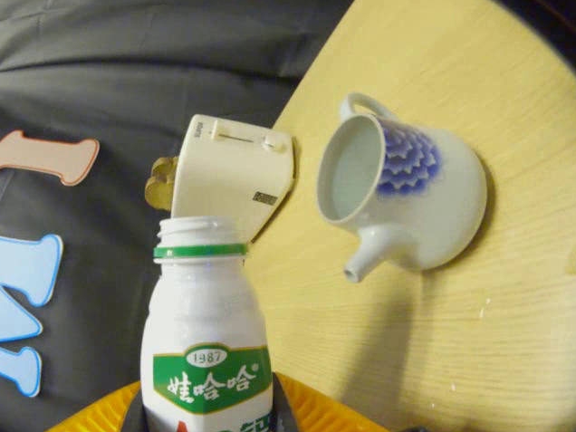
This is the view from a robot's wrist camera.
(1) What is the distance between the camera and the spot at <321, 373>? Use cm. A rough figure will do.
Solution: 18 cm
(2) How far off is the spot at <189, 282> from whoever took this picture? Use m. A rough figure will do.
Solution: 0.09 m
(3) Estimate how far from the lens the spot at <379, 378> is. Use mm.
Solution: 133 mm
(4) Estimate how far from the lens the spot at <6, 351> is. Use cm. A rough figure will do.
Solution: 26 cm
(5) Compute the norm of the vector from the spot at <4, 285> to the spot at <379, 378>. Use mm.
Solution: 579 mm
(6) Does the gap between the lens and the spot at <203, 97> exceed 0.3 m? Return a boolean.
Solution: true
